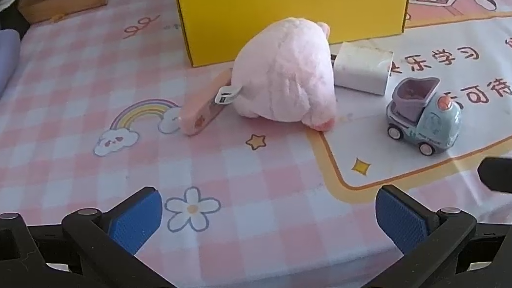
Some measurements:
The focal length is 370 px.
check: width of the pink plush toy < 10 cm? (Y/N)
Y.

